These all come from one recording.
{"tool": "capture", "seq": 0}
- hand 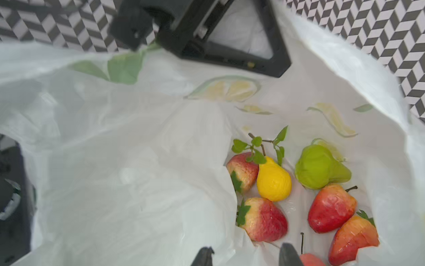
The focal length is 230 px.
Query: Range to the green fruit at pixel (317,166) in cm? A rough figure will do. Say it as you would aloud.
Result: thirty-five centimetres
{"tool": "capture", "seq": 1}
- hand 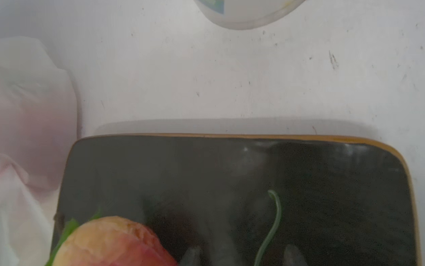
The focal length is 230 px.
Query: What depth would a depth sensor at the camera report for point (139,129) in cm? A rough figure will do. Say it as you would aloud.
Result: seventeen centimetres
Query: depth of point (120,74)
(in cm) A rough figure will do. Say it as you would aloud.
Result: nineteen centimetres
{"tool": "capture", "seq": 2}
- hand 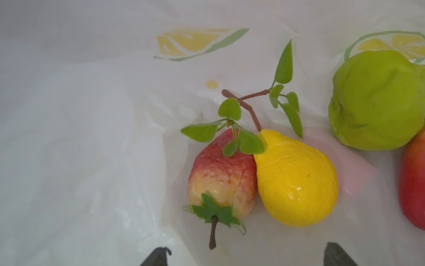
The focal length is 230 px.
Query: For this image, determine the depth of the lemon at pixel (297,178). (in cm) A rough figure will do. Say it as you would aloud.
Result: fifteen centimetres
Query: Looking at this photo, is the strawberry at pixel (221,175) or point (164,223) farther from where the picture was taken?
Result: point (164,223)
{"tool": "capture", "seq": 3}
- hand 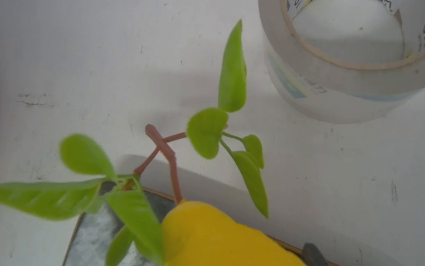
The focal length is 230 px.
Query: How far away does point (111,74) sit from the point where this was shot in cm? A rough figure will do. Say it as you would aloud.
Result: nineteen centimetres
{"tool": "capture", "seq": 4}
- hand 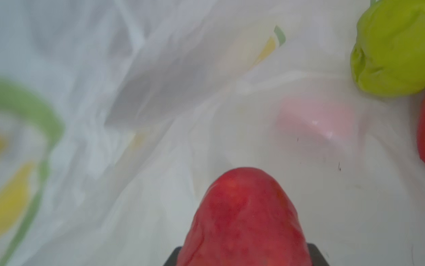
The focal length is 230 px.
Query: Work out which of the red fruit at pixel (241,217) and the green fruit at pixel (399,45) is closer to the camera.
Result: the red fruit
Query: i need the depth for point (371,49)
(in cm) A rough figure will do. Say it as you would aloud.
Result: fifteen centimetres
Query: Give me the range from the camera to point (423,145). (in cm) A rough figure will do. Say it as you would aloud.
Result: fifteen centimetres
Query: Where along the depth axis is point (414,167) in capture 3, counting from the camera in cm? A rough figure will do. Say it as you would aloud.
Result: thirteen centimetres
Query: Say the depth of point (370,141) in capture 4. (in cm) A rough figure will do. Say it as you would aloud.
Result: seventeen centimetres
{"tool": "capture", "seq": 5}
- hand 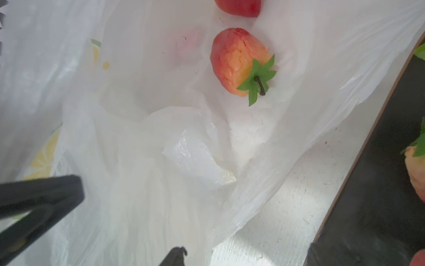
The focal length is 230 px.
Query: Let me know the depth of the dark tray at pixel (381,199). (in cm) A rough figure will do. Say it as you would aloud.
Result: fifteen centimetres
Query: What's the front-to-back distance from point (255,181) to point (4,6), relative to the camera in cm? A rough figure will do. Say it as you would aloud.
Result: twenty-five centimetres
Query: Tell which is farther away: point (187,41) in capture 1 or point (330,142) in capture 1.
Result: point (187,41) in capture 1
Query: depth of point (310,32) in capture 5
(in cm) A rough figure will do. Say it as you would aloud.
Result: twenty centimetres
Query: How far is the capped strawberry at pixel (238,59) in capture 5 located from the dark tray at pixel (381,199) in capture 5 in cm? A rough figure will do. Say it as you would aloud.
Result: fifteen centimetres
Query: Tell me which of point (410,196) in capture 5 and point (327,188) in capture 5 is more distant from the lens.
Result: point (327,188) in capture 5
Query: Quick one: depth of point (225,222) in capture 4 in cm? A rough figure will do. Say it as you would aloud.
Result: eight centimetres
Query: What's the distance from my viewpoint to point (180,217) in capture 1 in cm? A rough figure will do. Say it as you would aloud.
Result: thirteen centimetres
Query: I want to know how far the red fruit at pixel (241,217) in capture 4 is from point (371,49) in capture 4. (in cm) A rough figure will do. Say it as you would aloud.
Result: fifteen centimetres
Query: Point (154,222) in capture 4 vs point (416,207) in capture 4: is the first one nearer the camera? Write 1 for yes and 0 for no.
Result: 0
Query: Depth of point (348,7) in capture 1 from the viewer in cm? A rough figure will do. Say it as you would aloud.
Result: twelve centimetres
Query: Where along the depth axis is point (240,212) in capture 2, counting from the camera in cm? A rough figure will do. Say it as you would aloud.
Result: sixteen centimetres
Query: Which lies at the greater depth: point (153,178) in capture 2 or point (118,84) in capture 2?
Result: point (118,84) in capture 2
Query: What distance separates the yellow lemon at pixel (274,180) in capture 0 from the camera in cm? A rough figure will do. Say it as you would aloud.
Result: thirty-five centimetres
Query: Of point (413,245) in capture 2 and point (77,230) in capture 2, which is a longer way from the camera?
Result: point (77,230) in capture 2
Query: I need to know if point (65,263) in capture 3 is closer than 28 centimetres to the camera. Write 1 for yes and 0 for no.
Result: 1
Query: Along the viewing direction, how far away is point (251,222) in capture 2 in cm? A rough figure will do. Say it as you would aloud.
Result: eighteen centimetres
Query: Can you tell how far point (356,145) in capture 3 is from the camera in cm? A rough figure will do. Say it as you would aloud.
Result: fourteen centimetres
